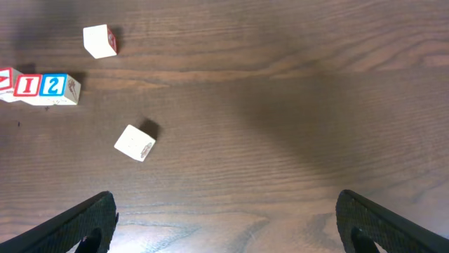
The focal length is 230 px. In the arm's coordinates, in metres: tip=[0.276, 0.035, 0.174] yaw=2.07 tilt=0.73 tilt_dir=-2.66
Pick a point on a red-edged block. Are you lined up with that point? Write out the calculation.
Red-edged block: pixel (29, 81)
Going straight down, the gripper lands at: (220, 200)
Error right in the image ≈ -0.232 m
Error up in the image ≈ 0.136 m
Image right, in the arm's axes = (cos(yaw), sin(yaw)) = (cos(2.07), sin(2.07)) = (-0.479, 0.878)
Image up, in the arm's axes = (-sin(yaw), cos(yaw)) = (-0.878, -0.479)
Move = error right · image right + error up · image up = -0.232 · (-0.479, 0.878) + 0.136 · (-0.878, -0.479) = (-0.008, -0.269) m
Goal = tip + move = (0.276, 0.035) + (-0.008, -0.269) = (0.268, -0.234) m
Distance to move = √((-0.008)² + (-0.269)²) = 0.269 m
Lined up (within 0.02 m)? 0.269 ≥ 0.02, so no
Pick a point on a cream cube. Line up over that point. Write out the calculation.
Cream cube: pixel (59, 87)
Going straight down, the gripper lands at: (220, 200)
Error right in the image ≈ -0.193 m
Error up in the image ≈ 0.128 m
Image right, in the arm's axes = (cos(yaw), sin(yaw)) = (cos(2.07), sin(2.07)) = (-0.479, 0.878)
Image up, in the arm's axes = (-sin(yaw), cos(yaw)) = (-0.878, -0.479)
Move = error right · image right + error up · image up = -0.193 · (-0.479, 0.878) + 0.128 · (-0.878, -0.479) = (-0.020, -0.231) m
Goal = tip + move = (0.276, 0.035) + (-0.020, -0.231) = (0.256, -0.196) m
Distance to move = √((-0.020)² + (-0.231)²) = 0.232 m
Lined up to begin with (within 0.02 m)? 0.232 ≥ 0.02, so no
